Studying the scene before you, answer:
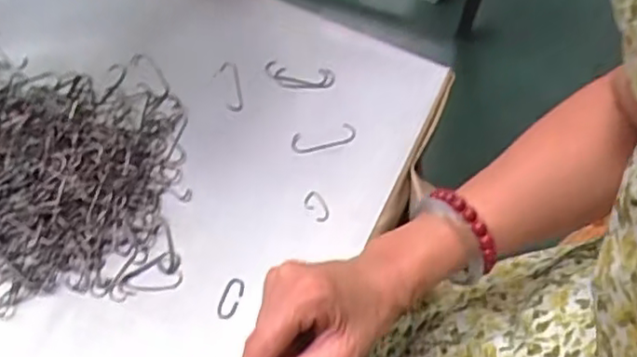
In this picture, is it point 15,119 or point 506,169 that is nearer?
point 506,169

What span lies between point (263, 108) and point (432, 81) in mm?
138

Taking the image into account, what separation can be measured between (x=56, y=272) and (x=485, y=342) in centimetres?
30.0

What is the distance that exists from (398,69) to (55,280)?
0.300m

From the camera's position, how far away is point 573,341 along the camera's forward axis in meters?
0.407

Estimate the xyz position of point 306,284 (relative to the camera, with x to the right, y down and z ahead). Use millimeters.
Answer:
(-6, 59, 364)

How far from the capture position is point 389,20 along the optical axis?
1.593 m

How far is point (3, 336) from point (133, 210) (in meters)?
0.119

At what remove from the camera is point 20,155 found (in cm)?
46.4

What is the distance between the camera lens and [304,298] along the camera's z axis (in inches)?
13.98

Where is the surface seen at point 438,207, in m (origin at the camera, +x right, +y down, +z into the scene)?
(0.077, 0.019, 0.420)

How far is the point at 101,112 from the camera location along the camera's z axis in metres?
0.505

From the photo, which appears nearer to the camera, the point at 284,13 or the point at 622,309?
the point at 622,309

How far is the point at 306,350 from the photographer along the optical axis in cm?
36.0

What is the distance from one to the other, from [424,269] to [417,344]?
0.106m

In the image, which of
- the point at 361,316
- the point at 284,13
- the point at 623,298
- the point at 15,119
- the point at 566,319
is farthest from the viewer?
the point at 284,13

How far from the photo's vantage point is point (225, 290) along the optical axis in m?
0.451

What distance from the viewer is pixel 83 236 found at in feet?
1.497

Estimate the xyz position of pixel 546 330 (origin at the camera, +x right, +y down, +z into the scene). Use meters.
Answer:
(0.146, 0.097, 0.419)

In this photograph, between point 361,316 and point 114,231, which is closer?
point 361,316

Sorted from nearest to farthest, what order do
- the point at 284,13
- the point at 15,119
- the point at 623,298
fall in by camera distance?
the point at 623,298 < the point at 15,119 < the point at 284,13

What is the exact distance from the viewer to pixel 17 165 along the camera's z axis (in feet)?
1.510

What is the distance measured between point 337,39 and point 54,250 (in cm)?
26.9
